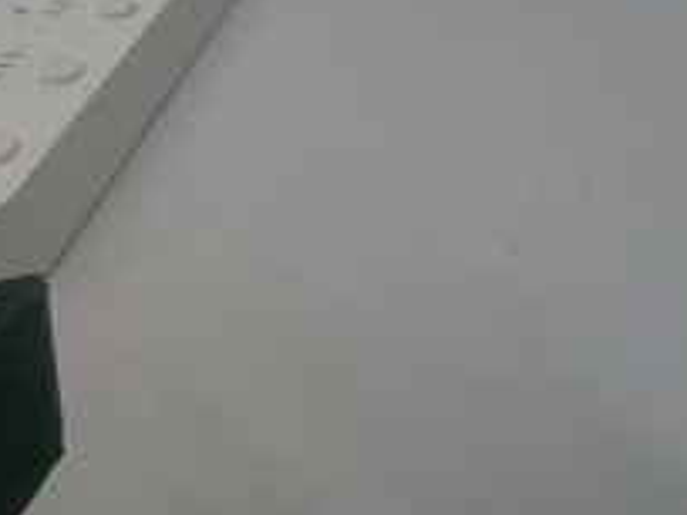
Along the camera's viewing axis, the power strip located at <31, 69> is 23.8cm out.
From the lens, the surface at <324, 122> is about 26.7cm away.
Between the surface at <634, 311> and the surface at <52, 5>, the nearer to the camera turns out to be the surface at <634, 311>.
Between the surface at <358, 119> and the surface at <365, 304>, the greater distance from the camera belongs to the surface at <358, 119>.
The surface at <79, 287> lies at roughly 21.4cm from the camera.
By my estimate, the surface at <351, 210> is 23.5cm from the camera.
A straight line from the surface at <351, 210> to the power strip located at <31, 69> would be 11.6cm long.
